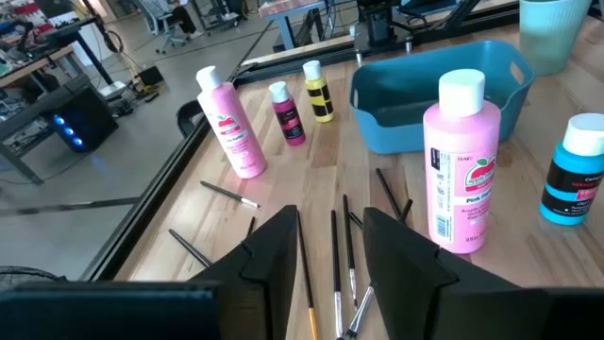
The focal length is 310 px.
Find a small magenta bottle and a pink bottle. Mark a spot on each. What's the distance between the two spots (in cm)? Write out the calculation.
Small magenta bottle: at (284, 105), depth: about 45.2 cm
Pink bottle: at (462, 119), depth: about 20.5 cm
Offset across the image: about 15.0 cm
Depth offset = 45.2 - 20.5 = 24.7 cm
Distance = sqrt(offset across the image^2 + depth offset^2) = sqrt(15.0^2 + 24.7^2) = 28.9 cm
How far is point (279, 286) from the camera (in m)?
0.070
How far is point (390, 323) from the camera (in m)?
0.082
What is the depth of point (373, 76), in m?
0.460
